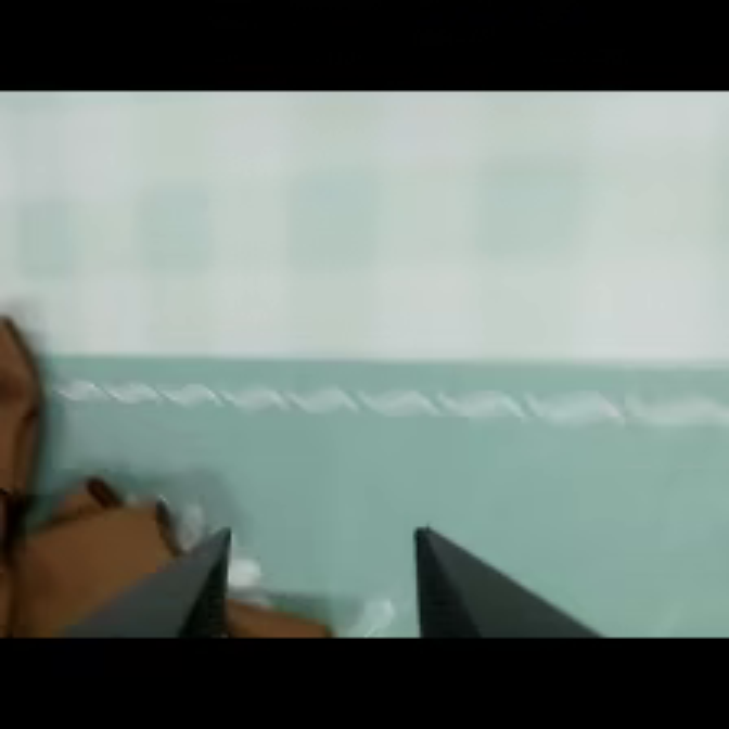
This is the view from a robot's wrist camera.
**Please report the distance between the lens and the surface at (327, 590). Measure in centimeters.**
35.4 cm.

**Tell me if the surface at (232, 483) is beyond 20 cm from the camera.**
Yes.

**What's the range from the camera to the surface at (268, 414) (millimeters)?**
344 mm.

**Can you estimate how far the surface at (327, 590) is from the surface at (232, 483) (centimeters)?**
6.8 cm.

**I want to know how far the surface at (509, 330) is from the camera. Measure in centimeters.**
28.5 cm.

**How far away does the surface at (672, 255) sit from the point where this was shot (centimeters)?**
25.5 cm.

